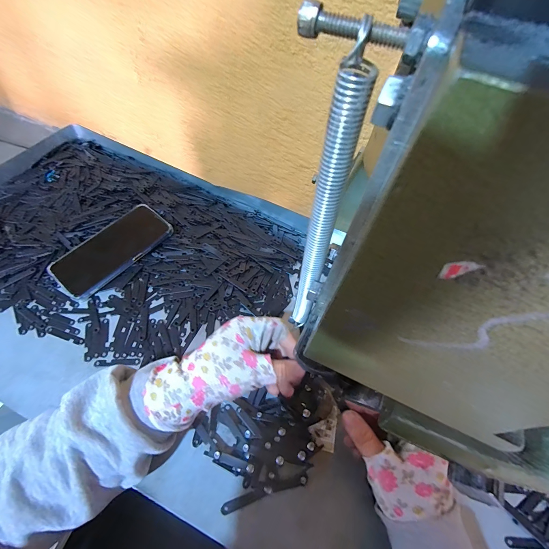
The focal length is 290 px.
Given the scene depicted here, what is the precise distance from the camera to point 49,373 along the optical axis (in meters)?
0.34

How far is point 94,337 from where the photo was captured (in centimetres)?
36.2

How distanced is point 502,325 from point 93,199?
553mm

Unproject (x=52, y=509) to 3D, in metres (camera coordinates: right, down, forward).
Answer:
(-0.177, 0.187, 0.227)

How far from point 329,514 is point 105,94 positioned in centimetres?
187.4

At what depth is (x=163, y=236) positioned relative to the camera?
438 mm

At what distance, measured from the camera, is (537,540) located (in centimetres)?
28.3

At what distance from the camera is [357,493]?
298 millimetres

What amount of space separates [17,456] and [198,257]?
0.921 feet

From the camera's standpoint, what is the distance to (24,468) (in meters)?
0.23

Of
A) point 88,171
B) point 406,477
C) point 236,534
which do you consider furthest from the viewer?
point 88,171

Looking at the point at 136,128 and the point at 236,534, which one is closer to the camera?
the point at 236,534

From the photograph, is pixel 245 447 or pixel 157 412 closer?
pixel 157 412

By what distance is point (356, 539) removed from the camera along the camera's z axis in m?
0.28

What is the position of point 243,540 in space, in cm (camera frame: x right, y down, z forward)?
(-3.0, 25.0, 26.8)

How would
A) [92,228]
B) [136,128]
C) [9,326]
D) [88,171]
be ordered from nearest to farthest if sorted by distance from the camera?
[9,326], [92,228], [88,171], [136,128]

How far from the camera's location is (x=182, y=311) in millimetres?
388

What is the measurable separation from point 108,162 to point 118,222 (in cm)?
15.4

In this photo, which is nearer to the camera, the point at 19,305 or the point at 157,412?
the point at 157,412

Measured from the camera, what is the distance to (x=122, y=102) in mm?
1458

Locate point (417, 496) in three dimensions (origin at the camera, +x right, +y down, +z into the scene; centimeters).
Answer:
(11.1, 17.2, 22.1)

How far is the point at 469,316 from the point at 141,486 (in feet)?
1.11

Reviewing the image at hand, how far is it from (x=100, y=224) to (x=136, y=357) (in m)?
0.23
